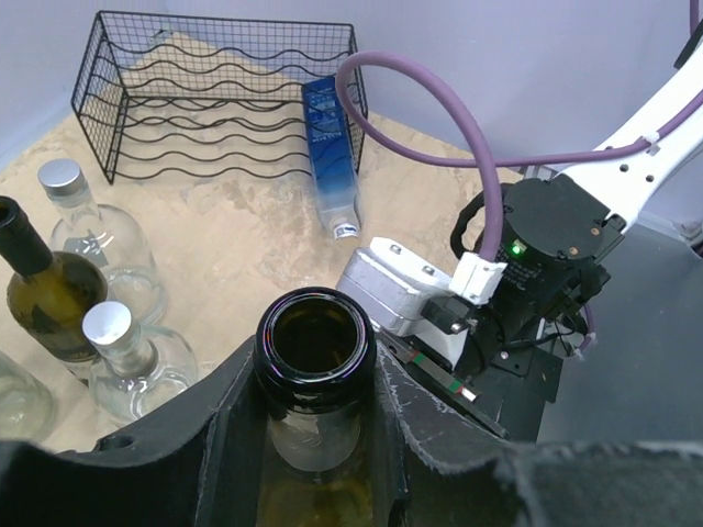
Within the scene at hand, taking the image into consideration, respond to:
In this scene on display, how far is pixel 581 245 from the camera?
27.1 centimetres

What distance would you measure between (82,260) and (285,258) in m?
0.297

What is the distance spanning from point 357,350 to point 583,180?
0.284 m

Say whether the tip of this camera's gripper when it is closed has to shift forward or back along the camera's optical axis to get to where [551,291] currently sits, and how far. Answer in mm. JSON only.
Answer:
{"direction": "forward", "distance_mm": 139}

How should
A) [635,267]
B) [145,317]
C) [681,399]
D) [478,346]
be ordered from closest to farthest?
[478,346] → [145,317] → [681,399] → [635,267]

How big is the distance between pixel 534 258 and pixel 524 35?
531 millimetres

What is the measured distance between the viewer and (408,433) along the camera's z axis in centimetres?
7.5

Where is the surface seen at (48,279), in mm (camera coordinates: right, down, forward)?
(-234, 12, 358)

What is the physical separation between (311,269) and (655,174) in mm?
426

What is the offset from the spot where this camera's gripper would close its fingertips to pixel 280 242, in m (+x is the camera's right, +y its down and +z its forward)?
(-0.090, -0.056, 0.522)

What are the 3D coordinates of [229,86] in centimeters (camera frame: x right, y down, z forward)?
(-21.7, -31.4, 83.1)

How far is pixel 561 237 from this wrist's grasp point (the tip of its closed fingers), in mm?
185

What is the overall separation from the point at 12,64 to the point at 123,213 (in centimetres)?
37.5

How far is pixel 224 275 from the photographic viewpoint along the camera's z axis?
24.78 inches

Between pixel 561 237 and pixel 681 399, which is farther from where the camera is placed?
pixel 681 399

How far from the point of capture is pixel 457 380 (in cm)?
24.1

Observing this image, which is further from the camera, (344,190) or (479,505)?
(344,190)

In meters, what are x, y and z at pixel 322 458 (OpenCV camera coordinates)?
(-0.008, 0.056, 0.134)

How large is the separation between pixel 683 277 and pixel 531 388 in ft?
1.125

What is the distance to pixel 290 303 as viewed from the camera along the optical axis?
0.116 m

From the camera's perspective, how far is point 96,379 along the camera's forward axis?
39.0 cm

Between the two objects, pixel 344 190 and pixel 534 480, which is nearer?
pixel 534 480

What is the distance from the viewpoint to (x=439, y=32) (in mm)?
717

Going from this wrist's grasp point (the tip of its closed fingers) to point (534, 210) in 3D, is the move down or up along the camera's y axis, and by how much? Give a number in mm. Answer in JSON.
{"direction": "up", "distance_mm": 57}

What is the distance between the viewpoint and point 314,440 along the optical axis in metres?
0.125

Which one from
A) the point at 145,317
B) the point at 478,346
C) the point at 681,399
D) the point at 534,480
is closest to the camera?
the point at 534,480

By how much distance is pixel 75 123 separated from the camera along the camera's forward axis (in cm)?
73.7
